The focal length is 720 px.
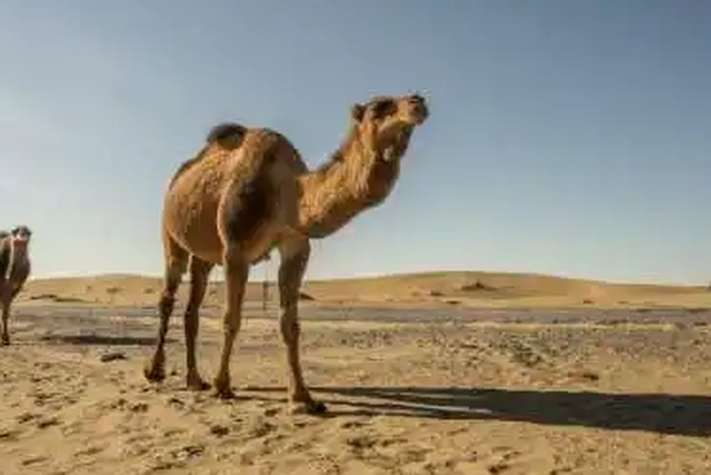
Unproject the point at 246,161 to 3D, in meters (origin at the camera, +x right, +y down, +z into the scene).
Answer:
(-1.23, -0.87, 8.35)

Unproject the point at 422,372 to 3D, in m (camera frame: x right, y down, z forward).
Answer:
(1.01, 2.02, 10.69)

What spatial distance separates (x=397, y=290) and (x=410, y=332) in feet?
186

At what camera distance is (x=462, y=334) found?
1899 centimetres

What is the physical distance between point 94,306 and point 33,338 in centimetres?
3340

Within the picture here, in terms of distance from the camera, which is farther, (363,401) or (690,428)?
(363,401)

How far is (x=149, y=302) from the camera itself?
57.4 metres

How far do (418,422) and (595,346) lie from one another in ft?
30.0

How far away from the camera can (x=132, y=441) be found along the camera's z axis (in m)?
6.32

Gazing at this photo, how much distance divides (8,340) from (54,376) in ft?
24.3

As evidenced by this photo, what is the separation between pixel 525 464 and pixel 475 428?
1228 millimetres

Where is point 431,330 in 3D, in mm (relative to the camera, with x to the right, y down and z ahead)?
(2267, 2745, 20925)

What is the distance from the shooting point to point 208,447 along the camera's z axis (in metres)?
6.05

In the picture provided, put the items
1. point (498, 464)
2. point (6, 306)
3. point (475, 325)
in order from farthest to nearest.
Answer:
point (475, 325) → point (6, 306) → point (498, 464)

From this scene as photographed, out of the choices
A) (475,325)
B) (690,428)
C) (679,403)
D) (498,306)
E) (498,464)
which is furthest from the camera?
(498,306)

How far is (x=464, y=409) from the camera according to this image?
7681 mm

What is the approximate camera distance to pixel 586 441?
616 centimetres

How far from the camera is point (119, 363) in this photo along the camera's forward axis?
40.1 ft

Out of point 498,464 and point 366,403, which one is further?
point 366,403

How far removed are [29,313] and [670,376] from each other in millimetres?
30509

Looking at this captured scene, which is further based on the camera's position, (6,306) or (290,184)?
(6,306)

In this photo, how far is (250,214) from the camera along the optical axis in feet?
26.2

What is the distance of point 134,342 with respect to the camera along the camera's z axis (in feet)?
56.0
